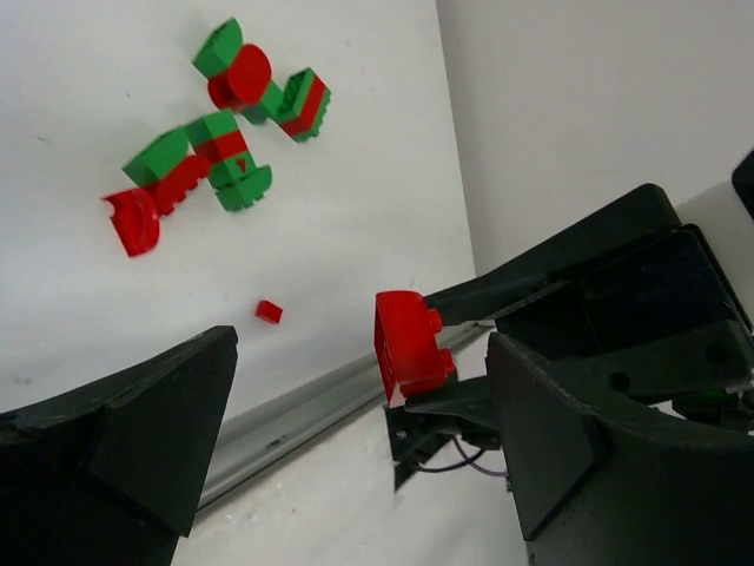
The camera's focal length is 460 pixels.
**The green brick located at [220, 47] length?**
~2.2 in.

**teleop here, will the green brick located at [220, 47] fit between the pads at 2 in open?**
Yes.

